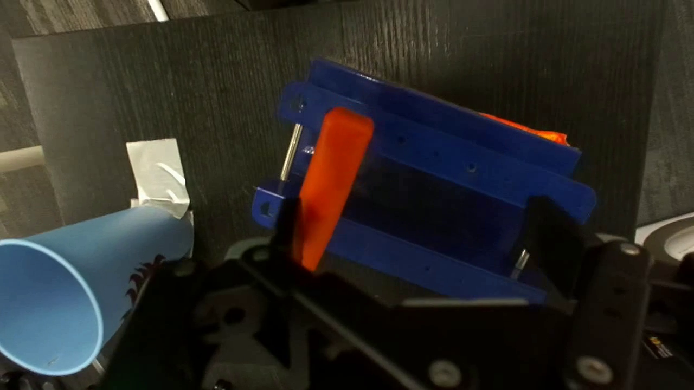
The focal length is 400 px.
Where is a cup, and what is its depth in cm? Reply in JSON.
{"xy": [76, 268], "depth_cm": 22.7}
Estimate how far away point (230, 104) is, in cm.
32.5
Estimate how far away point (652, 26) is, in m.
0.265
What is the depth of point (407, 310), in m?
0.083
